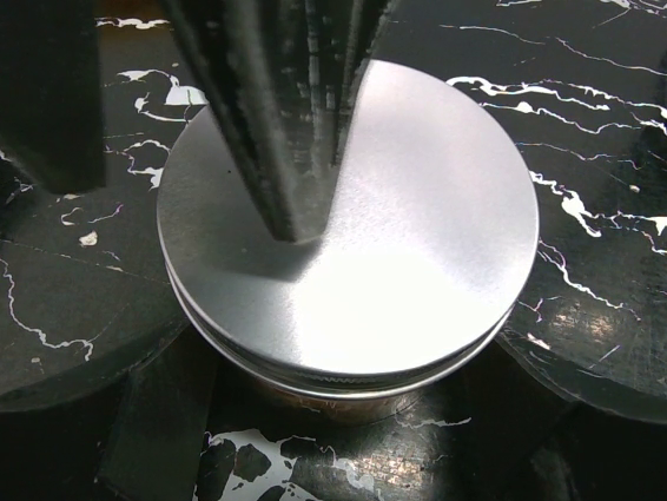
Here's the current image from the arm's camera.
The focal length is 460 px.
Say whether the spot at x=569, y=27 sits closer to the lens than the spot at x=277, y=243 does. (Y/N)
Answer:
N
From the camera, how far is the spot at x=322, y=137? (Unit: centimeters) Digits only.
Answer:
7.1
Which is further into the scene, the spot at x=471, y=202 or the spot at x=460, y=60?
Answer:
spot at x=460, y=60
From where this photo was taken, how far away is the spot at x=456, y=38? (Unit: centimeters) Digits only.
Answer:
23.6
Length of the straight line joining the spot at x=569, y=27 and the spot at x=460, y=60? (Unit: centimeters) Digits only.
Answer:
7.0
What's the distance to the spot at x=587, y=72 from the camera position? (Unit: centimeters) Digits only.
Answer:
22.3
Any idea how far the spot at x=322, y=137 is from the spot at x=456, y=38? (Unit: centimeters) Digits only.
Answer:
20.0
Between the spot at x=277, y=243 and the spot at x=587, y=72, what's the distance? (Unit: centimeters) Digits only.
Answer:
20.8
